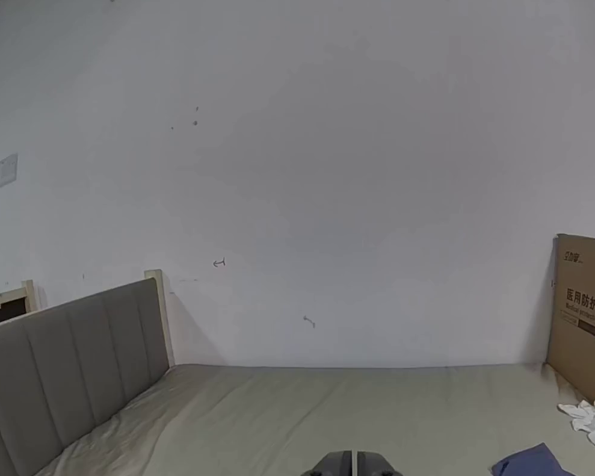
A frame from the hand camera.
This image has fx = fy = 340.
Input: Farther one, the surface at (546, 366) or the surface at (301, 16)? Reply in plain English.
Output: That's the surface at (301, 16).
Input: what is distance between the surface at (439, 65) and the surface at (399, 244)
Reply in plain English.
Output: About 68.5 centimeters.
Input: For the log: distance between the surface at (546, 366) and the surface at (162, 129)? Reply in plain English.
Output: Estimated: 174.8 centimeters.
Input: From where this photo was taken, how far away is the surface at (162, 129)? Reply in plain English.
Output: Close to 130.7 centimeters.
